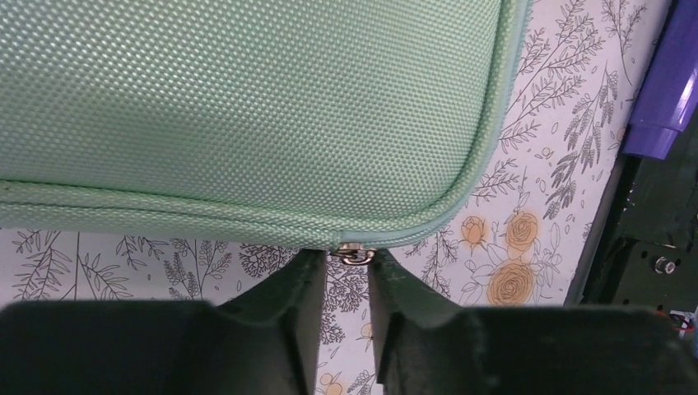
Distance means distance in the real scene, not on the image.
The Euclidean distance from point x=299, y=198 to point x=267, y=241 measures 2 cm.
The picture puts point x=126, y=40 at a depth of 9 cm.
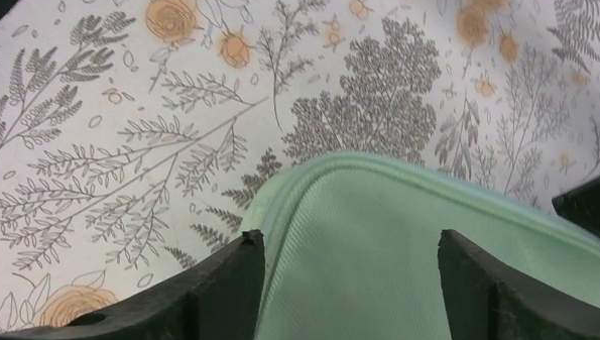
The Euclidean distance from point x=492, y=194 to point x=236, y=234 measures 15 cm.
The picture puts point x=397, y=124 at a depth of 30 cm.
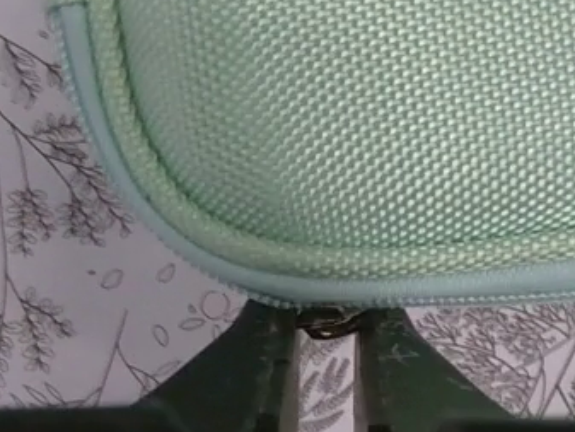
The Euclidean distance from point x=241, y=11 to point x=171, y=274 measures 12 cm.
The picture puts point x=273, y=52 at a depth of 10 cm.
